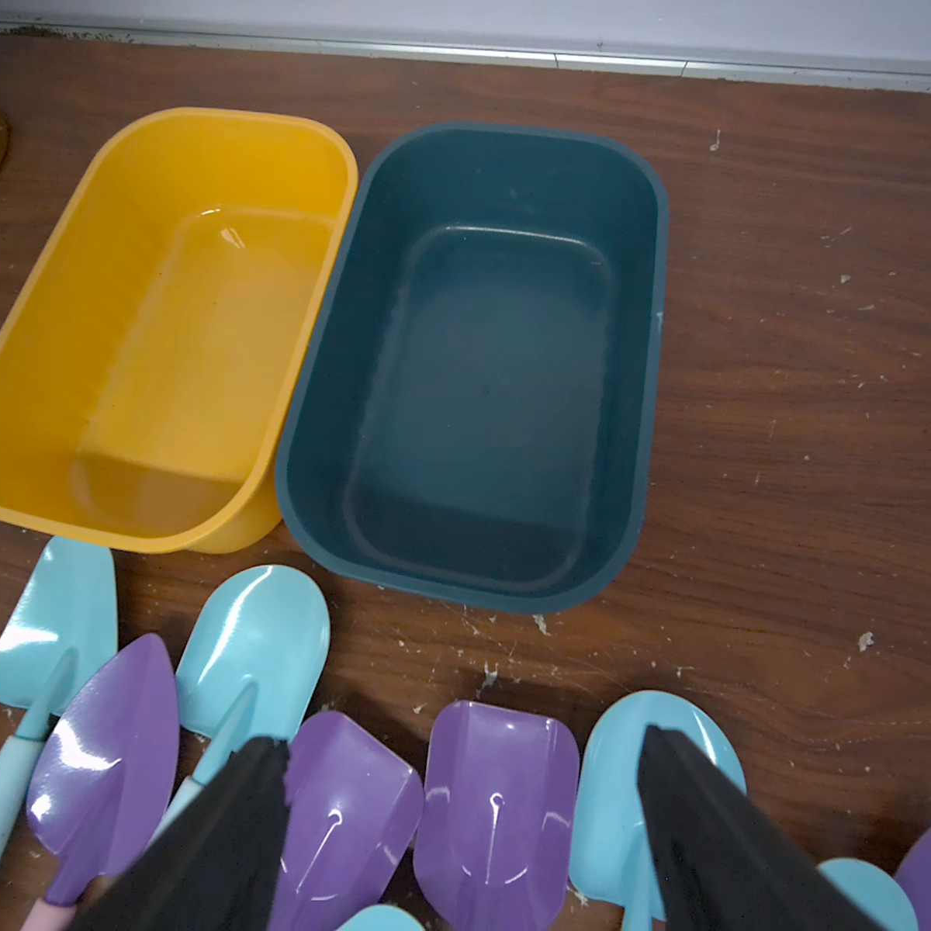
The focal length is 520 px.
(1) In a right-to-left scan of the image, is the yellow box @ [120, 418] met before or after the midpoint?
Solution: after
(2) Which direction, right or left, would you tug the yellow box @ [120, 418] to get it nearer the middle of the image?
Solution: right
